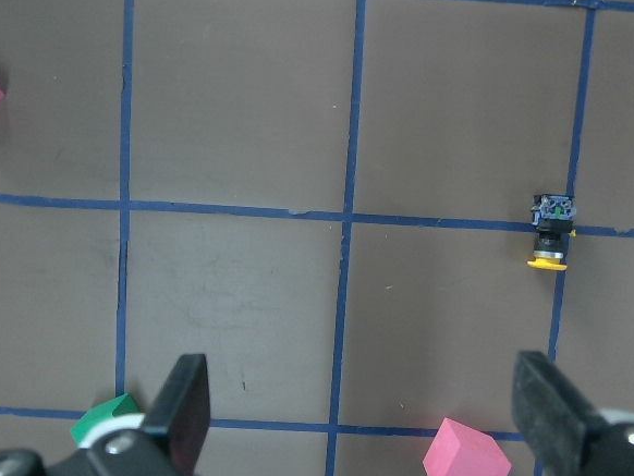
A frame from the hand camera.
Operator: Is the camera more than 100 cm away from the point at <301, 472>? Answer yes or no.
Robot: No
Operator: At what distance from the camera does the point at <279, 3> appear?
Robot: Approximately 52 cm
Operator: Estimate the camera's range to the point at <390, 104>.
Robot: Approximately 53 cm
